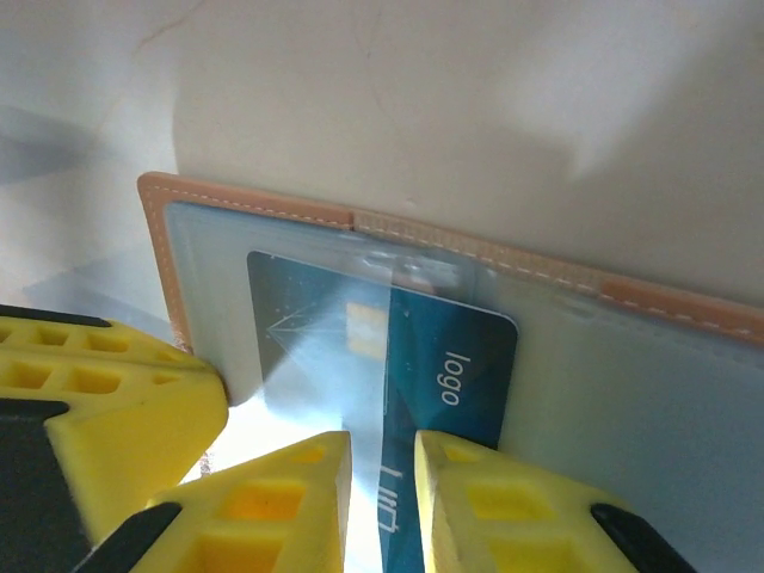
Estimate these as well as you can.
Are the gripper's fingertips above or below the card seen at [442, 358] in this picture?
below
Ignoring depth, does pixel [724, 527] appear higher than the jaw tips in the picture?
no
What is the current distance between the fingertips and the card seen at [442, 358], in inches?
1.0 inches
